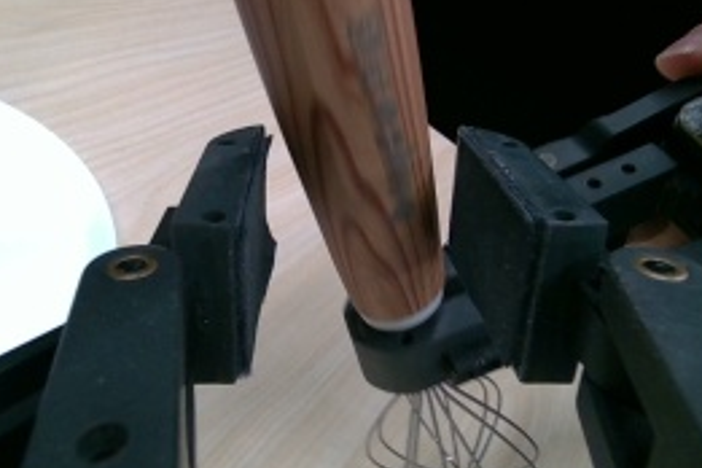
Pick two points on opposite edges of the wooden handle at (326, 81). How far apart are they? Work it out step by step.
True size ~ 2.4 cm
Endpoints: (269, 100), (418, 53)
Size in the image = sqrt((418 - 269)**2 + (100 - 53)**2) = 156 px
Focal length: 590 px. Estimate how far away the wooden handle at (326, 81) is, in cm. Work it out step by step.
Distance = focal length * true size / size in the image = 590 * 2.4 / 156 = 9.1 cm
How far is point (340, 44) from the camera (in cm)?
8.4
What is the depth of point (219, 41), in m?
0.45
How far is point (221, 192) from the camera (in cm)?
8.6
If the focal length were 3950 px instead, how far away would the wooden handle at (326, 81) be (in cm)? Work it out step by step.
Distance = focal length * true size / size in the image = 3950 * 2.4 / 156 = 60.8 cm
